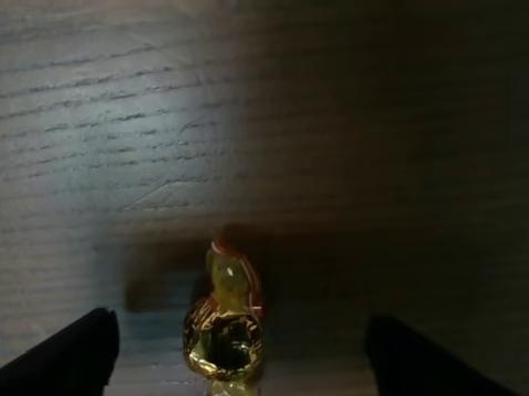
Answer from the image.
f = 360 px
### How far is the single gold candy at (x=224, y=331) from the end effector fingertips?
about 1.2 centimetres

